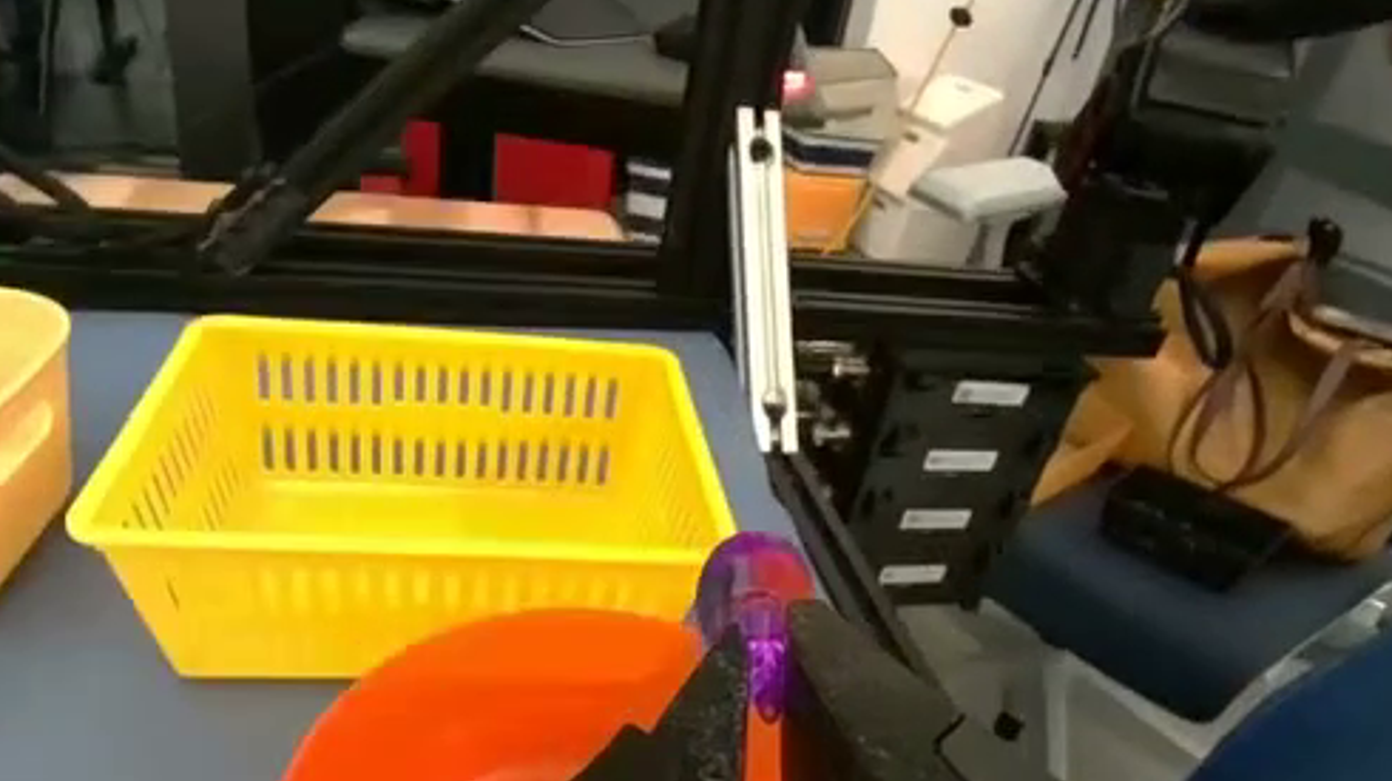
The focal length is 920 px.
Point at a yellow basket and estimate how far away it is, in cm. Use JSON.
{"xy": [379, 484], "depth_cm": 31.1}
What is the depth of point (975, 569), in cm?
57.5
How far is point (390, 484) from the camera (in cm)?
31.2
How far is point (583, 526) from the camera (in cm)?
31.5
